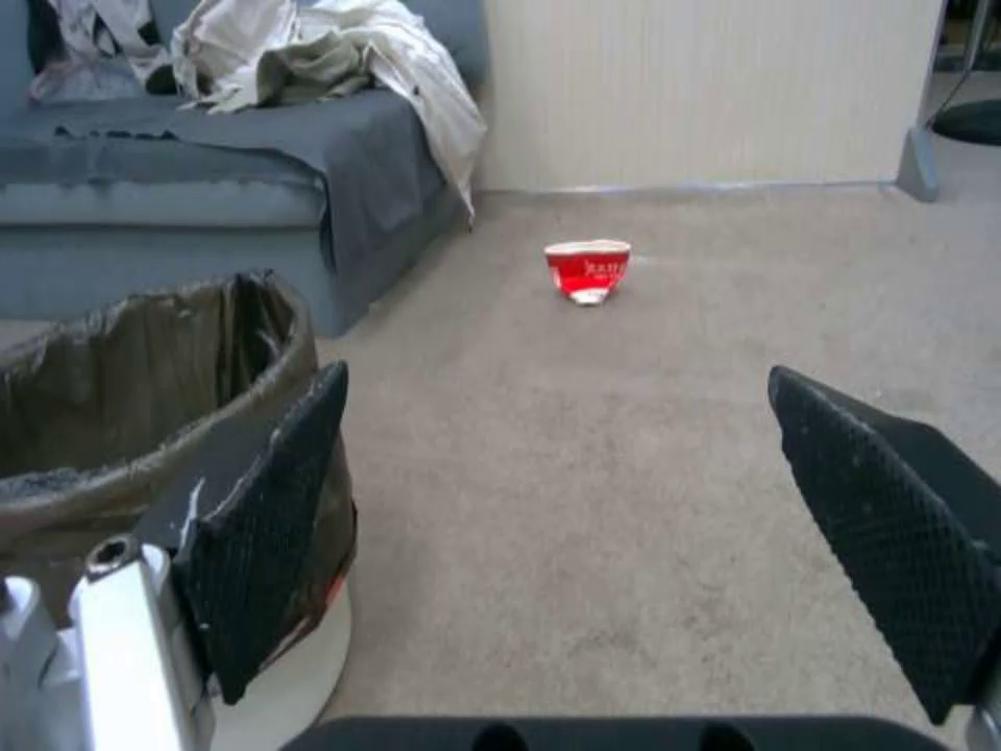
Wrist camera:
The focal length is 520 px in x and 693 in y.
length estimate for the crushed red cup ... 14 centimeters
estimated depth of the crushed red cup ... 96 centimeters
